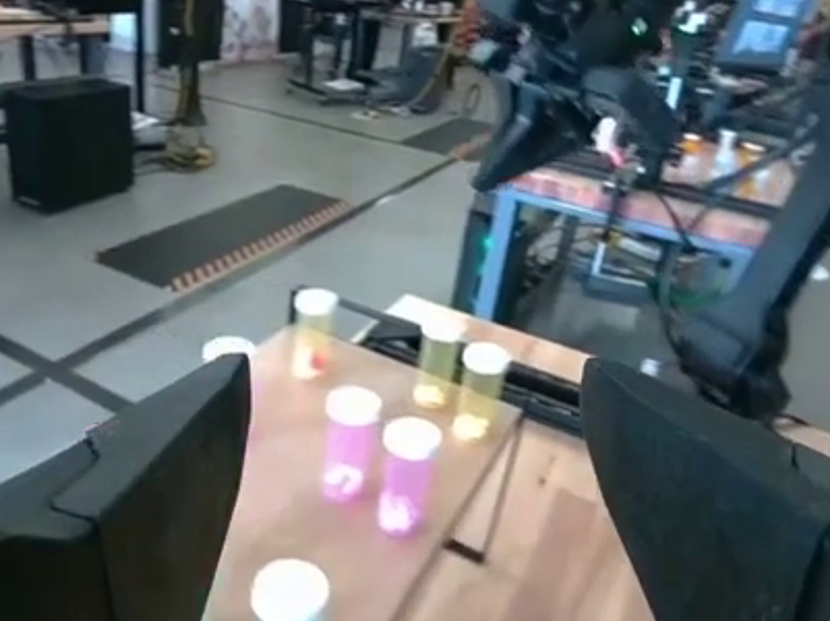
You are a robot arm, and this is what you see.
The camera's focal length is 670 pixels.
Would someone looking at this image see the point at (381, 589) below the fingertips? yes
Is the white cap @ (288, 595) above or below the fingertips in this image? below
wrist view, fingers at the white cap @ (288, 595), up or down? down
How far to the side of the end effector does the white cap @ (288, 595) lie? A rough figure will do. left by 0.04 m
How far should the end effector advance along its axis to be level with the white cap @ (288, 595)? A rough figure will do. 0.10 m
